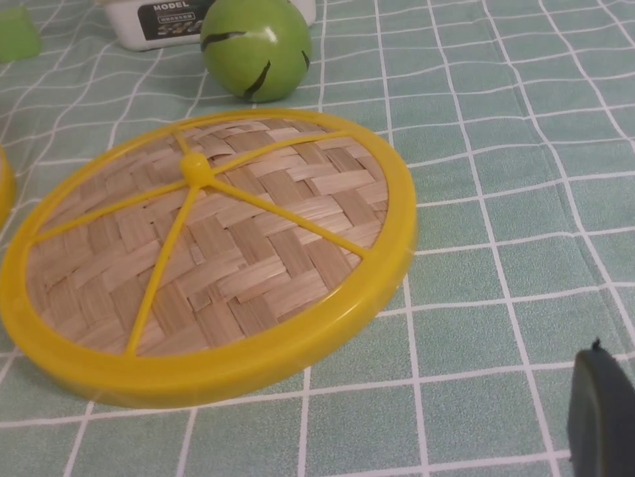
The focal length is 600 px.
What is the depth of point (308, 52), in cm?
42.6
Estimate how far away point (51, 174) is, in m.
0.399
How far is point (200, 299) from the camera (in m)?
0.269
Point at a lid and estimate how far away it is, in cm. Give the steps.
Location: (220, 252)
Edges: (5, 327), (414, 190)
Size in the image = sqrt((414 - 5)^2 + (327 - 190)^2) = 431 px
Physical size: about 21.0 cm
Depth = focal length * physical size / size in the image = 600 * 21.0 / 431 = 29.2 cm
